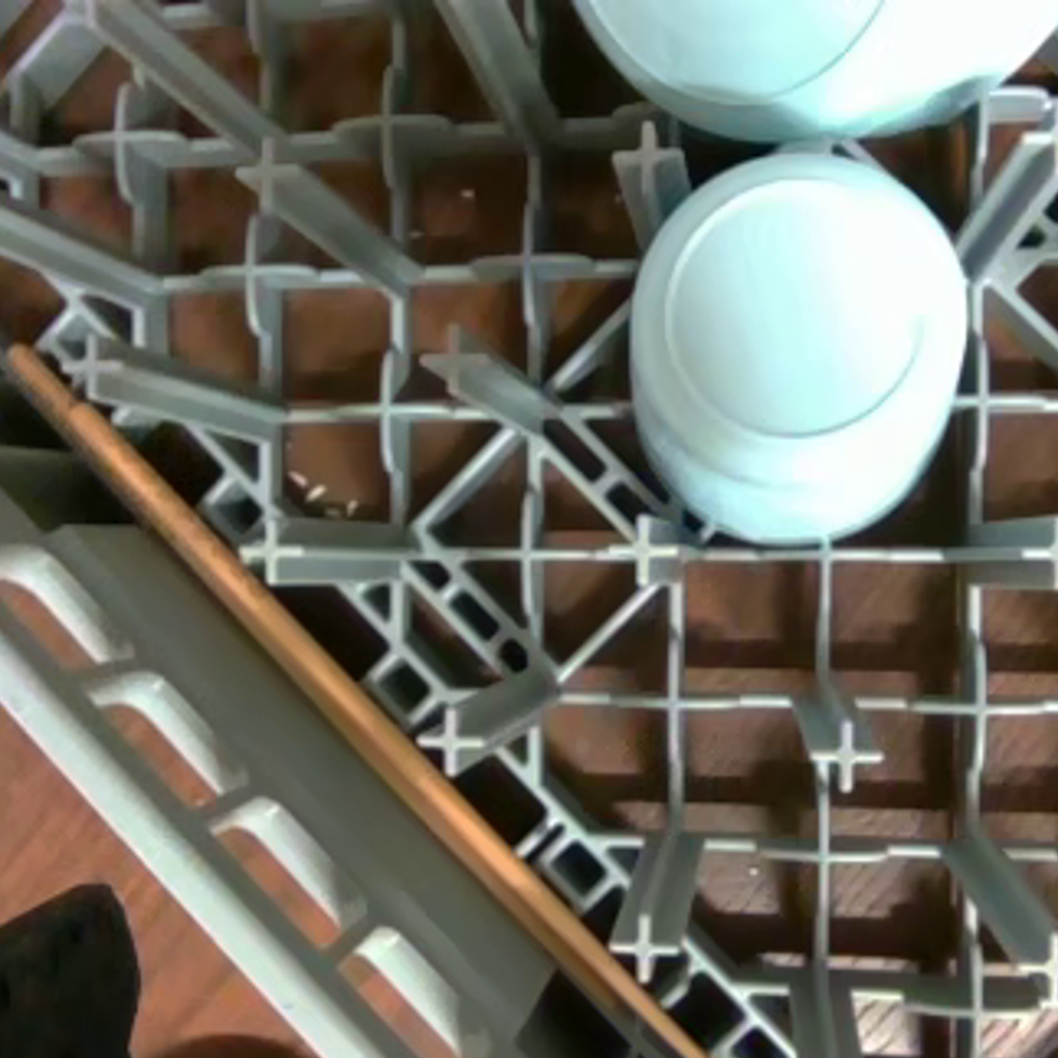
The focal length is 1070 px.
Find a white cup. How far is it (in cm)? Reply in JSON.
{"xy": [800, 332], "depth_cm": 17.8}
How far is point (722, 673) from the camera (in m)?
0.291
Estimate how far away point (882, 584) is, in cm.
28.3
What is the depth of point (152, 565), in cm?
27.6
